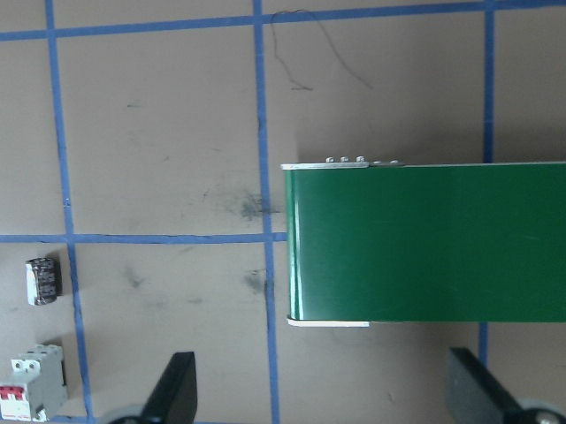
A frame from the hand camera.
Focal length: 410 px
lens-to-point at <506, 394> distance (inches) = 4
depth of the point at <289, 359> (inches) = 19
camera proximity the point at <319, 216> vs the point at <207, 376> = point at <319, 216>
